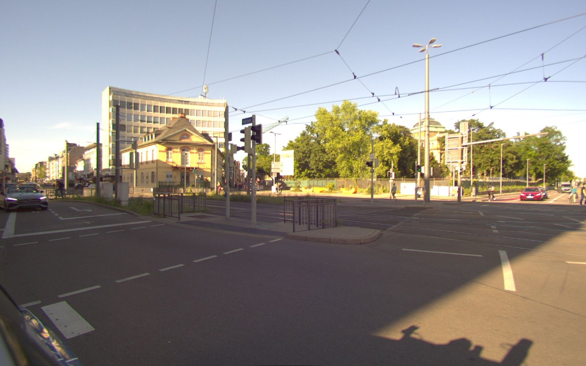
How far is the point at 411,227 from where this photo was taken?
10117 mm

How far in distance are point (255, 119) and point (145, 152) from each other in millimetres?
57514

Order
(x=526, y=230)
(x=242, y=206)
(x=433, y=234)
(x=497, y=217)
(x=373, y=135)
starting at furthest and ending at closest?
(x=373, y=135) → (x=242, y=206) → (x=497, y=217) → (x=526, y=230) → (x=433, y=234)

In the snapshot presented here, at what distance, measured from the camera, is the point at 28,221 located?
11.3 m

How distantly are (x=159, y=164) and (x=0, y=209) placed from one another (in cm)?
3972

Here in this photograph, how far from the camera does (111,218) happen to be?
11622 millimetres

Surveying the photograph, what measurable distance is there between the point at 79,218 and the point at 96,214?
119 cm

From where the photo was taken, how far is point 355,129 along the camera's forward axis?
243 feet

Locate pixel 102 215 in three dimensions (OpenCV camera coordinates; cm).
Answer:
(-775, 137, 1268)

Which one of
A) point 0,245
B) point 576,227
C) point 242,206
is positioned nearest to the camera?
point 0,245

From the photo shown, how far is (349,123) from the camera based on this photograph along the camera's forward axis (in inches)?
2869

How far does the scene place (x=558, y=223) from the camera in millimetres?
11275

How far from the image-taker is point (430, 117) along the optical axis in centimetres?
2814

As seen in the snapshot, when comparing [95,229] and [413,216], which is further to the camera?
[413,216]

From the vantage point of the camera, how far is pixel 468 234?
342 inches

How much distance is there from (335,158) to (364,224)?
63.9m

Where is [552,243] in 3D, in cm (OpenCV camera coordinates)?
(637, 145, 734)

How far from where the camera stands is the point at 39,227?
9.71 metres

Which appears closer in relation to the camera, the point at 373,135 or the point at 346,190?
the point at 346,190

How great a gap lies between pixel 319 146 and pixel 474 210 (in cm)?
6163

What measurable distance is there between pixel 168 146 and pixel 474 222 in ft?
177

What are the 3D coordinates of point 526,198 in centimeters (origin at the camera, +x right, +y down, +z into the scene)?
(2485, 165, 3179)

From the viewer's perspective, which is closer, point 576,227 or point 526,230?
point 526,230
